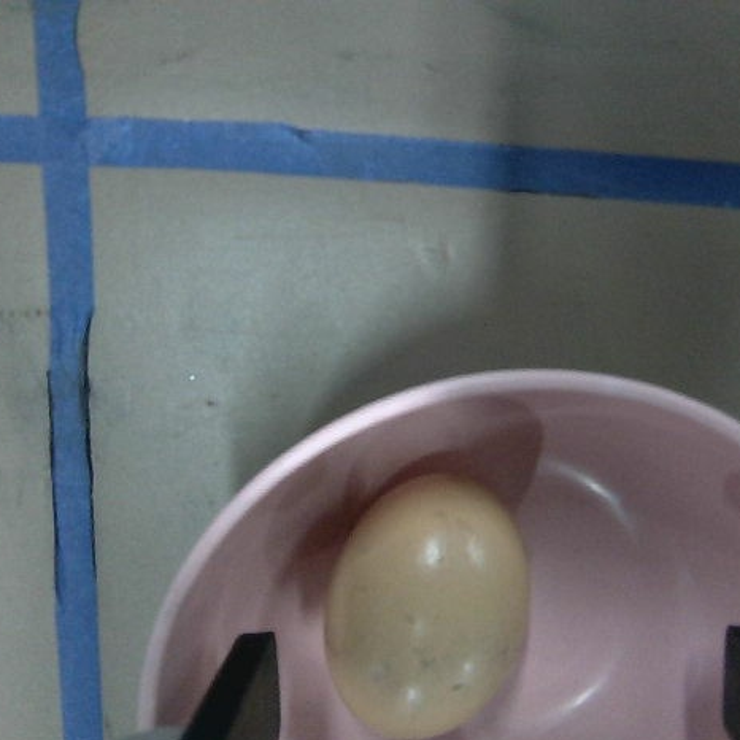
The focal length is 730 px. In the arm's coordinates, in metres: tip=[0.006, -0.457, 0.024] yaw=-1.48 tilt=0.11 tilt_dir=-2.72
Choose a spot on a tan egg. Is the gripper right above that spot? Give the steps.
Tan egg: pixel (426, 602)
Where the gripper would land: (494, 647)
Offset right in the image ~ -0.014 m
Offset up in the image ~ 0.017 m
Image right, in the arm's axes = (cos(yaw), sin(yaw)) = (cos(-1.48), sin(-1.48)) = (0.091, -0.996)
Image up, in the arm's axes = (-sin(yaw), cos(yaw)) = (0.996, 0.091)
Move = offset right * image right + offset up * image up = -0.014 * (0.091, -0.996) + 0.017 * (0.996, 0.091) = (0.016, 0.015) m
Goal = tip + move = (0.006, -0.457) + (0.016, 0.015) = (0.022, -0.442) m
Distance to move = sqrt(0.016**2 + 0.015**2) = 0.022 m
Lined up (within 0.02 m)? 0.022 >= 0.02, so no
